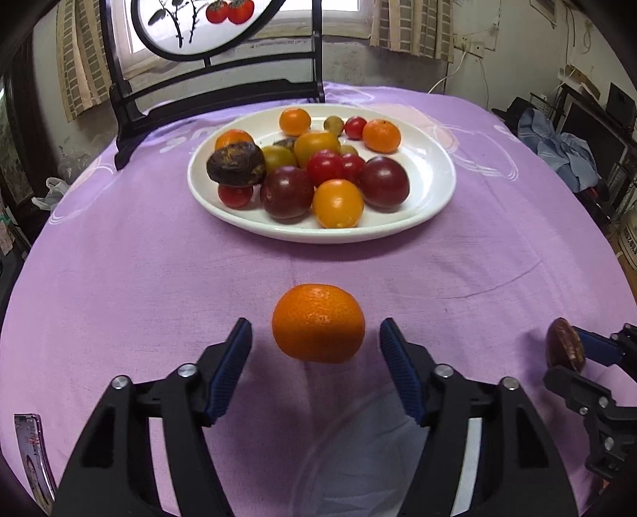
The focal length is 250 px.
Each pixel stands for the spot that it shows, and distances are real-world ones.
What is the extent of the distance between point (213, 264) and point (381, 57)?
3.432ft

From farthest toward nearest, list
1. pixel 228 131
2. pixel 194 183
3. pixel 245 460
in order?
pixel 228 131, pixel 194 183, pixel 245 460

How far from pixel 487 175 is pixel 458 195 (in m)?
0.08

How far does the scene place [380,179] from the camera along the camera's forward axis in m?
0.17

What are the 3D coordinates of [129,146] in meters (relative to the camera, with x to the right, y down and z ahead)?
(-0.321, -0.200, 0.299)

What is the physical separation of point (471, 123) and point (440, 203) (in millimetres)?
347

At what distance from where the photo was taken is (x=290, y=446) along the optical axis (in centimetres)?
9.9

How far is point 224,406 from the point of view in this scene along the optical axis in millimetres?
72

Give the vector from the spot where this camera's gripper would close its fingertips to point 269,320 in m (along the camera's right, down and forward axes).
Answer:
(-0.027, 0.001, 0.012)

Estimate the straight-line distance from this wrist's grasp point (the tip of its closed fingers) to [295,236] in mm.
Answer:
51

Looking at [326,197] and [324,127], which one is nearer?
[326,197]

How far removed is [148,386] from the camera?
0.07 m

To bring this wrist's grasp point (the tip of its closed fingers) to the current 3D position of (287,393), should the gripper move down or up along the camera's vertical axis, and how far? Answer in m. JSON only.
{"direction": "down", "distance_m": 0.036}

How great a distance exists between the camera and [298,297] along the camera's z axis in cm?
10.8

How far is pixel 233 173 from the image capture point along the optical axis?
5.97 inches

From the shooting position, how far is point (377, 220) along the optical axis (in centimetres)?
18.3

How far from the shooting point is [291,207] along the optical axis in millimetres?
162

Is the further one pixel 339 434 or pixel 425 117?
pixel 425 117

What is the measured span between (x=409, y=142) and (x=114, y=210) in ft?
1.17

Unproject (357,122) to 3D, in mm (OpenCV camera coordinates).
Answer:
(51, -165, 253)

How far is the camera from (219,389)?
0.238ft

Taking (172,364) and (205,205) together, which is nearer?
(172,364)

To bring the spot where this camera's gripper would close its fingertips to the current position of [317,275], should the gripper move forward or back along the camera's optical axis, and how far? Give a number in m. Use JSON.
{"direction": "forward", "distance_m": 0.030}

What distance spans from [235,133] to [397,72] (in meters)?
0.96

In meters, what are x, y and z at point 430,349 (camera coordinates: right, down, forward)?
(0.069, 0.052, 0.128)

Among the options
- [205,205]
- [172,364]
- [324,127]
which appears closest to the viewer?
[172,364]

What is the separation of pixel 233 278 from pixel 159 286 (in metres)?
0.06
